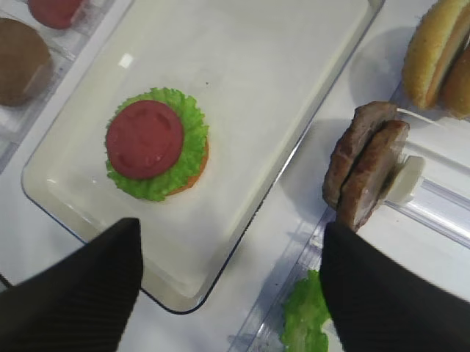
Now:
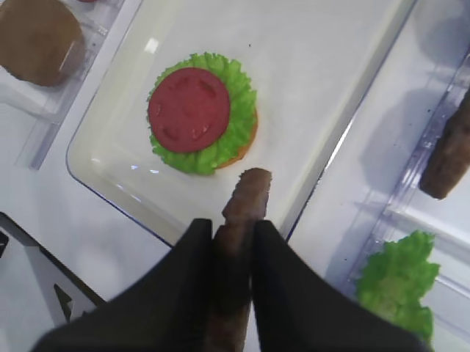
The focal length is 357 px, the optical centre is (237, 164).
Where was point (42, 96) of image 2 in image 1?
[4, 114]
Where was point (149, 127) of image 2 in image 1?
[106, 153]
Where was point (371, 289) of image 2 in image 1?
[293, 313]
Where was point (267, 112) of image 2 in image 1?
[217, 146]
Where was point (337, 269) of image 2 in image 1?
[269, 293]
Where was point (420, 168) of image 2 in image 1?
hidden
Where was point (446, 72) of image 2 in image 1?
hidden
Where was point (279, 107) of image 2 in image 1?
[228, 142]
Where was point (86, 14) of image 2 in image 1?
[56, 40]
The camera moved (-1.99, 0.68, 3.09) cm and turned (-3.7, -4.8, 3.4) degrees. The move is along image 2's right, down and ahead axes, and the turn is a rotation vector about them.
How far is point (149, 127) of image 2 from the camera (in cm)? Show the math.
Same point in image 1: (106, 153)
Lens distortion: small
With the camera's turn undone = (106, 153) rotated by (3.7, 4.8, -3.4) degrees = (138, 137)
Parallax in x = 138 - 149 = -11 px
Pixels from centre = 138 - 237 = -99 px
Depth = (focal length * move right - pixels from centre * move ahead) / parallax = (357 * (-1.99) - (-99) * 3.09) / (-11) = (-710.43 - (-305.91)) / (-11) = -404.52 / (-11) = 36.8 cm
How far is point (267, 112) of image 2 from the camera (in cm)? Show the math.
Same point in image 1: (217, 146)
Lens distortion: small
With the camera's turn undone = (217, 146) rotated by (3.7, 4.8, -3.4) degrees = (245, 123)
Parallax in x = 245 - 267 = -22 px
Pixels from centre = 245 - 237 = 8 px
Depth = (focal length * move right - pixels from centre * move ahead) / parallax = (357 * (-1.99) - 8 * 3.09) / (-22) = (-710.43 - 24.72) / (-22) = -735.15 / (-22) = 33.4 cm
